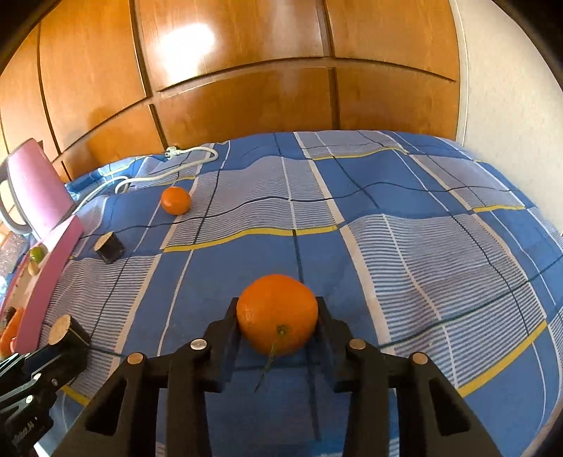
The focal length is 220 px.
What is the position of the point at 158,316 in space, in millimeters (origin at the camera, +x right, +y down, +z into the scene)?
(-85, 51, 133)

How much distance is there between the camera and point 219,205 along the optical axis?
0.233 m

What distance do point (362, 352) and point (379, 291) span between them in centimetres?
6.4

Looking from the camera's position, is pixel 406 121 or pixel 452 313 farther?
pixel 406 121

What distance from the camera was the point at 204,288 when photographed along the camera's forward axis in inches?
5.85

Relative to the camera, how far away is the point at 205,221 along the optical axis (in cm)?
21.4

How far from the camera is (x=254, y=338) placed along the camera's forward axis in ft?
0.299

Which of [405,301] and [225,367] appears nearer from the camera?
[225,367]

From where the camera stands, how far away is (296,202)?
0.697 ft

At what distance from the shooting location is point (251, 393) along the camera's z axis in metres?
0.089

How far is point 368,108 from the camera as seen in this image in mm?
381

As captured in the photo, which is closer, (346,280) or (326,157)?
(346,280)

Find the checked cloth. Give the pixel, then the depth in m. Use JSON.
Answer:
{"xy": [405, 246], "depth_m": 0.150}

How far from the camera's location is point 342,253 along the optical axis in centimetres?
15.1

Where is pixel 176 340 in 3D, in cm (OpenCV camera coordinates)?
(-6.3, 6.0, 11.7)

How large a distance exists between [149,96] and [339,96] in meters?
0.420

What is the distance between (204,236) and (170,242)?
0.039 m

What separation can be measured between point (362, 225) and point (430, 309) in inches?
3.46
